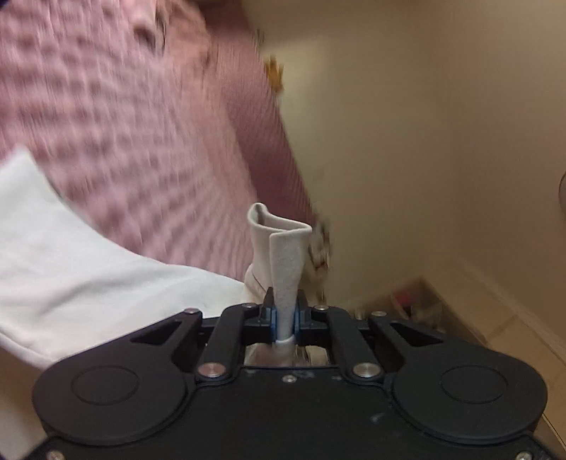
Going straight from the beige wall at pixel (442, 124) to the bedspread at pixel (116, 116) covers 2.60 m.
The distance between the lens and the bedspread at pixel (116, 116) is 0.46 m.
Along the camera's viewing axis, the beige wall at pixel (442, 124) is 2.07 m out.
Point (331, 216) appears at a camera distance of 2.45 m.
